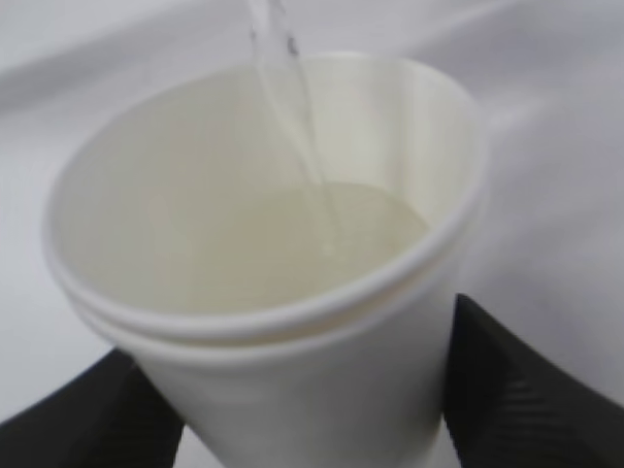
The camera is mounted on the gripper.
Say how far point (600, 308) is from point (601, 363). (Unit: mm) -> About 20 mm, straight-line.
So how far away from us is point (610, 45) in this picture in mm? -> The camera is 247 mm from point (610, 45).
closest to cam between point (615, 110) and point (7, 234)? -> Point (615, 110) is in front.
Check: point (601, 363) nearer than 210 mm to camera? Reply YES or NO. -> YES
Check if point (600, 308) is closer to camera than point (621, 172). Reply YES or NO. -> YES
Estimate depth: point (455, 17). (Unit: mm) -> I'd say 299 mm.
